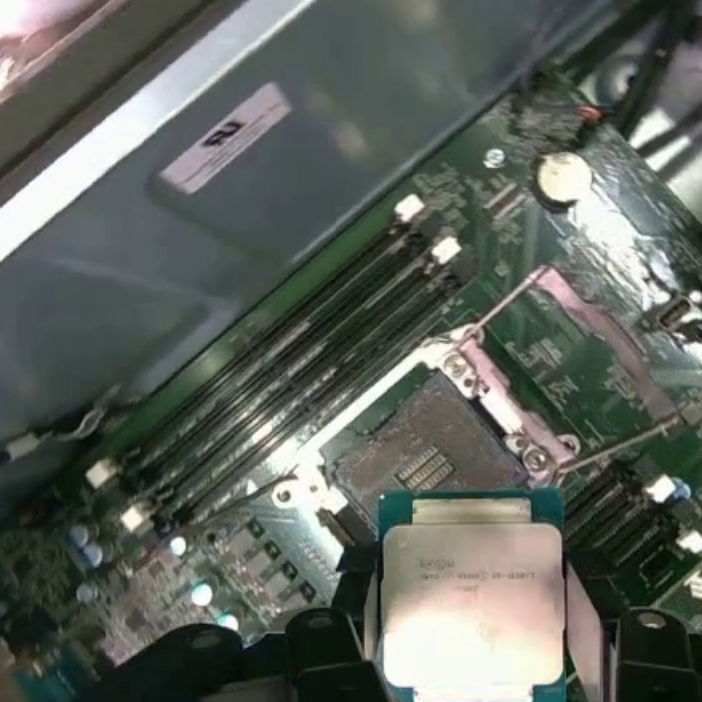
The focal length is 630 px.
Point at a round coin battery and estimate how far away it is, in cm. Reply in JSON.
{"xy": [565, 178], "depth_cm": 24.2}
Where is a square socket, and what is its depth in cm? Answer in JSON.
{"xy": [430, 458], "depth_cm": 24.0}
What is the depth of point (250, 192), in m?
0.17
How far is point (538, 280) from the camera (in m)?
0.25
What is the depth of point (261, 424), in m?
0.24
